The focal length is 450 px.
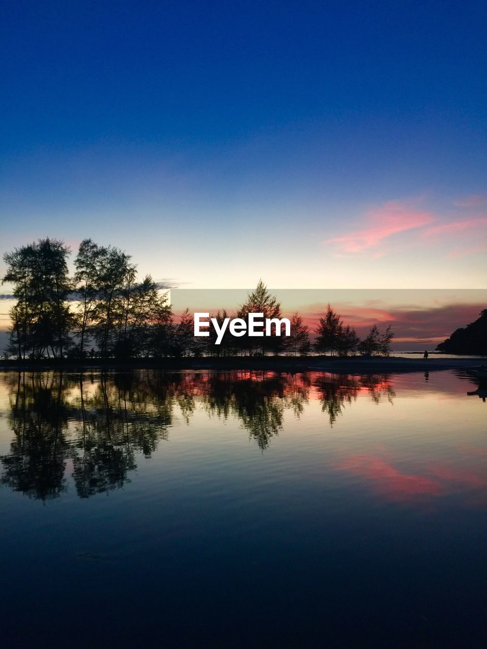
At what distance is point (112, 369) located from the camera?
199 ft

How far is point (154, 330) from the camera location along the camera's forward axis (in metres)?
77.8

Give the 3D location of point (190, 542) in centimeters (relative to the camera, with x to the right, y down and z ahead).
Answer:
(-74, 303, 626)

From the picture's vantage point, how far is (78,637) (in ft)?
14.1

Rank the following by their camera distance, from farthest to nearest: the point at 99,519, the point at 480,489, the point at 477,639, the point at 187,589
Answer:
the point at 480,489, the point at 99,519, the point at 187,589, the point at 477,639

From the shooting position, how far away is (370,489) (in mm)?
8609

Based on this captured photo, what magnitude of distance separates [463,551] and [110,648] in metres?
4.49

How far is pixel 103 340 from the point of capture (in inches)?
2798

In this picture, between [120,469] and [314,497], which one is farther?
[120,469]

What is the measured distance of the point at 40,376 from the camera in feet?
159

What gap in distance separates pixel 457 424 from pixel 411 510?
9.73 metres

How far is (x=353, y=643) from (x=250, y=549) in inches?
82.3

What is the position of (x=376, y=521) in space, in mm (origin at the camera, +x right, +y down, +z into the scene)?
(2050, 3046, 6969)

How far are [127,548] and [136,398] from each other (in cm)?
1960

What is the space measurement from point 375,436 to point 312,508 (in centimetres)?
693

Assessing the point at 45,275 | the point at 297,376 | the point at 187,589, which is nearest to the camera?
the point at 187,589

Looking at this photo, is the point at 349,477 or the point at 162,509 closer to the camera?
the point at 162,509

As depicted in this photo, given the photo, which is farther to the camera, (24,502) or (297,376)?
(297,376)

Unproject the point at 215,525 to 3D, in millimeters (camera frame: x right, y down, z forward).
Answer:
(-420, 3047, 6848)

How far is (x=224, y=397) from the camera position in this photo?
2552cm

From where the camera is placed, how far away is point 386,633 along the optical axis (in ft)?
14.1

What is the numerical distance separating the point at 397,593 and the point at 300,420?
11.8 metres

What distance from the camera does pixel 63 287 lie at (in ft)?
224
